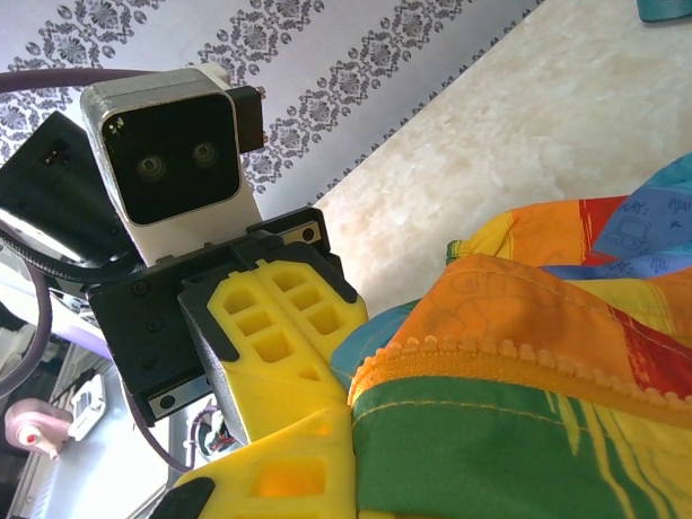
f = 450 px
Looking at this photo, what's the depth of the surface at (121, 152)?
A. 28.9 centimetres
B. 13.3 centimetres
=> B
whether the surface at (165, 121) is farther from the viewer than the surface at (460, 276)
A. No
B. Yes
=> B
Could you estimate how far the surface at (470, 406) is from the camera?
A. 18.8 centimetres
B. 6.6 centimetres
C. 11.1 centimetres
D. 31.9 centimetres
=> B
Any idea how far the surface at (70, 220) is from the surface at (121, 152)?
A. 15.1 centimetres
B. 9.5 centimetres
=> B
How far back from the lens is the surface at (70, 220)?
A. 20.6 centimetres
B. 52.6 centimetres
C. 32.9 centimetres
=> A
